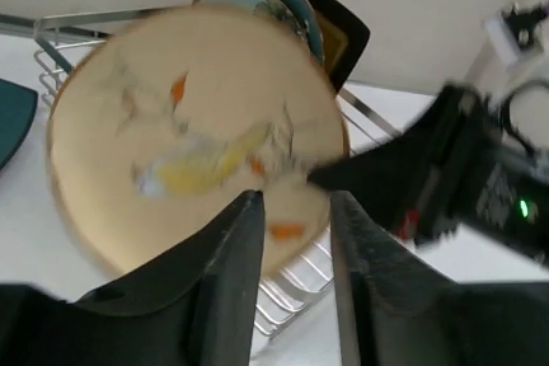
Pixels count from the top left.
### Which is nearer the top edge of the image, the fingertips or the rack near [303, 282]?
the fingertips

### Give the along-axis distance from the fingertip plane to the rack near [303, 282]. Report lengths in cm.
13.6 centimetres

